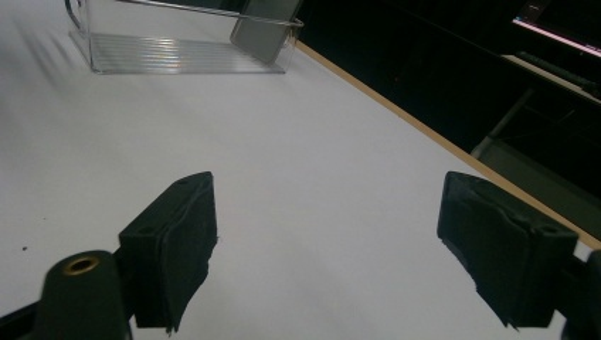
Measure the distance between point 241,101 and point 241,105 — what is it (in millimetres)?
10

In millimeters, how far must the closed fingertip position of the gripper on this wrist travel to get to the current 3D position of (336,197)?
162

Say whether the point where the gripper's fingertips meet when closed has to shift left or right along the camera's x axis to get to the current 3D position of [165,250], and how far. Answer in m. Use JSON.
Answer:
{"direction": "left", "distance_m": 0.036}

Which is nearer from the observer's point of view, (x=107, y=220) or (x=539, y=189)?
(x=107, y=220)

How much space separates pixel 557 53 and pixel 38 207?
1770 millimetres

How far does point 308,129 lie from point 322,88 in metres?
0.138

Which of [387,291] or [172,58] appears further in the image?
[172,58]

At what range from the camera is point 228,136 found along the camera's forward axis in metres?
0.289

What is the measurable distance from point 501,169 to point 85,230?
1808mm

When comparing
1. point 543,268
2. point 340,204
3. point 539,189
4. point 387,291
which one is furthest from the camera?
point 539,189

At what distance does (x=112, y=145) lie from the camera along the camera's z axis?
0.231m

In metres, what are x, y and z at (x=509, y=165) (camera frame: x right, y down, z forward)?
(1.052, -0.024, 1.535)

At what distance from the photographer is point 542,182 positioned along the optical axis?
146.2 centimetres

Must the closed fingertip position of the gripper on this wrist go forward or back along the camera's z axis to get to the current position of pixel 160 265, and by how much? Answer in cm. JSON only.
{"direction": "back", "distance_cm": 5.1}

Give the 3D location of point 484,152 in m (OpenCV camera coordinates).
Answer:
(0.948, -0.090, 1.578)

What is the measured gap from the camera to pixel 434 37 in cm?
108.0

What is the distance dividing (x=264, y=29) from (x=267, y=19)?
3.6cm

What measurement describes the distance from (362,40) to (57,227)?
5.180 feet

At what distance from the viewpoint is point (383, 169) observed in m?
0.336

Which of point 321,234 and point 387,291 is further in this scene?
point 321,234

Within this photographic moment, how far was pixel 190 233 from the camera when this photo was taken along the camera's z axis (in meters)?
0.074

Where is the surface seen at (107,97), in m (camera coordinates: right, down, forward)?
(-0.173, -0.065, 0.275)

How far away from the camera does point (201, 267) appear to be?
0.081 meters

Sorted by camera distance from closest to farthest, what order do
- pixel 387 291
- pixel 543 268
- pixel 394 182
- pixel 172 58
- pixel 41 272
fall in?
pixel 543 268, pixel 41 272, pixel 387 291, pixel 394 182, pixel 172 58

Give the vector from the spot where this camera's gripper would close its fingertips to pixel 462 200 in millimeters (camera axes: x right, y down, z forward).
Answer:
(36, 2, -28)

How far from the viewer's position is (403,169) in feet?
1.149

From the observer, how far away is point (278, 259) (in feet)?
0.661
